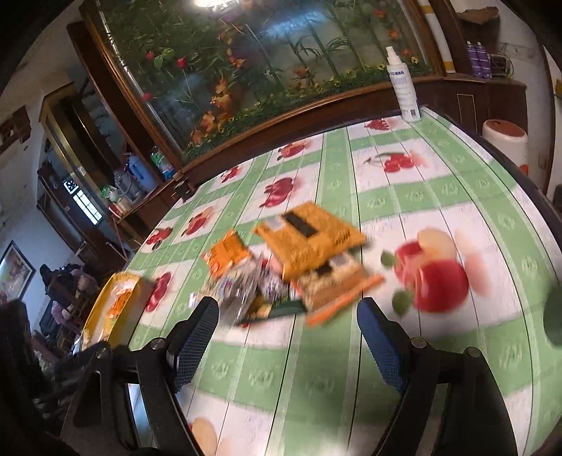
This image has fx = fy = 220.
- Is the spot at pixel <348, 383> farther from the camera than the white spray bottle at <402, 84>, or is it the other way around?
- The white spray bottle at <402, 84>.
- Is the spot at pixel <217, 238> farther from the camera than the spot at pixel <458, 158>, or is it the other way around?
- The spot at pixel <217, 238>.
- Is the spot at pixel <419, 281> farther from the camera than the spot at pixel <403, 352>, or is it the other way around?
- The spot at pixel <419, 281>.
- Is the spot at pixel <189, 308> farther from the camera than the spot at pixel <386, 130>, or is it the other way around?
- The spot at pixel <386, 130>.
- how far is the spot at pixel <348, 383> from the white spray bottle at <402, 84> in real life
- 487 millimetres.
- how far between the spot at pixel <419, 281> and the spot at pixel <403, 352>
- 109 millimetres.
